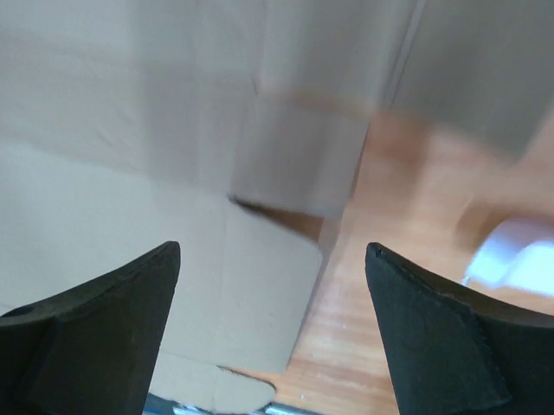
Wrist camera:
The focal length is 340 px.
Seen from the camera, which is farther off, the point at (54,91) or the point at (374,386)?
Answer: the point at (374,386)
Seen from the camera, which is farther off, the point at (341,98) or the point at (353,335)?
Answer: the point at (353,335)
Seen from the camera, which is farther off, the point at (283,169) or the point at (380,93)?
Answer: the point at (283,169)
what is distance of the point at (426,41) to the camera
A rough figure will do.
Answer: around 5 inches
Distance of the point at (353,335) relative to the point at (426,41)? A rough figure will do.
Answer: around 7 inches
